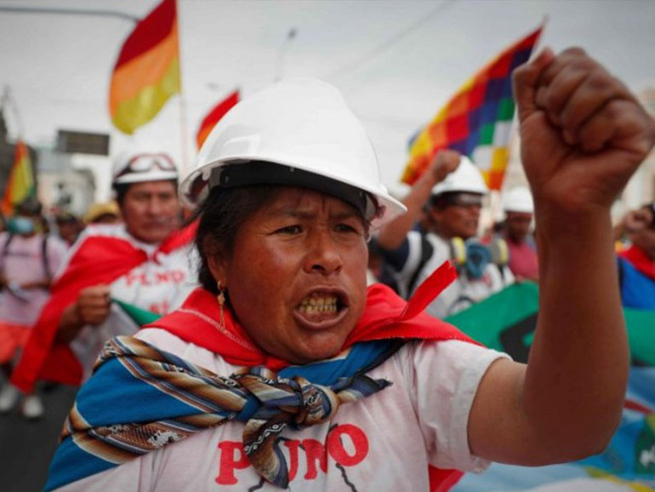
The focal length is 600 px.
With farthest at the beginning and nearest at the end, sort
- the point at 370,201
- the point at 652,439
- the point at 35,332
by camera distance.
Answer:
the point at 35,332 → the point at 652,439 → the point at 370,201

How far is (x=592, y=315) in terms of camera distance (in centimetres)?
103

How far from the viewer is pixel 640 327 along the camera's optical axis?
2.94m

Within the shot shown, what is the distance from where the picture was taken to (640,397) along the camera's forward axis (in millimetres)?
2742

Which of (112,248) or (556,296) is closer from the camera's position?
(556,296)

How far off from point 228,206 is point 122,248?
2418mm

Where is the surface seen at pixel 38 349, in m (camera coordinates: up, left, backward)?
(-0.62, 1.74, -3.63)

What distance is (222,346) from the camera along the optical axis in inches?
61.2

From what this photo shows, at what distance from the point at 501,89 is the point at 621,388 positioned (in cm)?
450

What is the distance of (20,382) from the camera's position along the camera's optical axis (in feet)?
12.1

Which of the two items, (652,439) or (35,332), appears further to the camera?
(35,332)

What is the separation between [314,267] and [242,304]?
24cm

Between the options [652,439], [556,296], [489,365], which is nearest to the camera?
[556,296]

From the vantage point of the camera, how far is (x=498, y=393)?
127 cm

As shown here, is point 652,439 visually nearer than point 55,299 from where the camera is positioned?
Yes

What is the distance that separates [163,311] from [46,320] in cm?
85

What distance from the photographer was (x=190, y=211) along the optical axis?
2.09 meters

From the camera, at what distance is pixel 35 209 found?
7.64m

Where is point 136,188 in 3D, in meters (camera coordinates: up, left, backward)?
(0.37, 1.23, -3.89)

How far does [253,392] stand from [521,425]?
0.60 meters

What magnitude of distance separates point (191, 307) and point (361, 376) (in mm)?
541

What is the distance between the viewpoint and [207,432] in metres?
1.42

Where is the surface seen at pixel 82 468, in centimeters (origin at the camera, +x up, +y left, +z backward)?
(-51, 56, -138)
